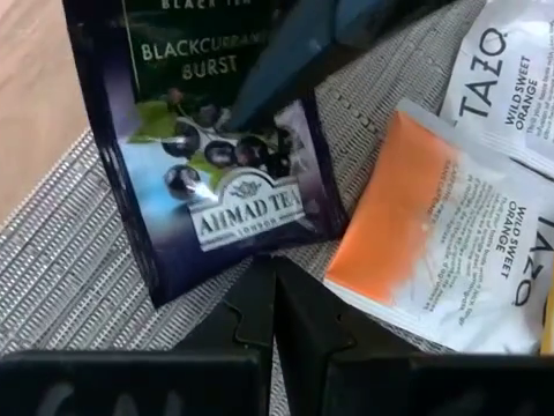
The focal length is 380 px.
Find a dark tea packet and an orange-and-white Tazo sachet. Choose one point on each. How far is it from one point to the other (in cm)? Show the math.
Dark tea packet: pixel (226, 194), depth ~ 9.9 cm
Orange-and-white Tazo sachet: pixel (440, 266), depth ~ 11.7 cm
Difference in the image plane ~ 7.0 cm
Depth difference = 11.7 - 9.9 = 1.8 cm
Distance = sqrt(difference in the image plane**2 + depth difference**2) = sqrt(7.0**2 + 1.8**2) = 7.2 cm
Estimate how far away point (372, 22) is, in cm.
7.3
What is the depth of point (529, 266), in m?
0.12
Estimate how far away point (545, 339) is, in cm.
12.0
